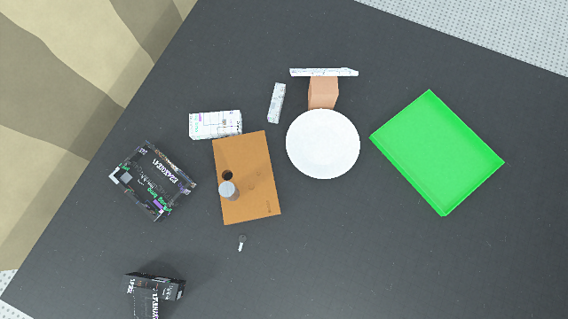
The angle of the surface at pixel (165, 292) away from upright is 90°.
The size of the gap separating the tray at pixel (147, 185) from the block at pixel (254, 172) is 5.7 cm.
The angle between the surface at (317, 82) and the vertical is 90°.
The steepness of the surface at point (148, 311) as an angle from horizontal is 33°.
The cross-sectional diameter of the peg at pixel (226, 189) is 3.5 cm.
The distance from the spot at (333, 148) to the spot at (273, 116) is 17.2 cm.
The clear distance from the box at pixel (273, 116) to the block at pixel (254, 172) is 3.4 cm.
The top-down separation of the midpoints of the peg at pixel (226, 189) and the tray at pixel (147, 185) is 19.7 cm.
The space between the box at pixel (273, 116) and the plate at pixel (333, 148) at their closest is 3.6 cm.
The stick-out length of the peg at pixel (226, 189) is 7.0 cm.
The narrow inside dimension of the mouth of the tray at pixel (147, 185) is 10.4 cm.
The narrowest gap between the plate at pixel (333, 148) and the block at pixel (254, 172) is 4.4 cm.
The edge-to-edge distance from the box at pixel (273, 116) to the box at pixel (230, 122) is 6.9 cm.
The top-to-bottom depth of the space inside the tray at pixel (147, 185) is 2.9 cm.
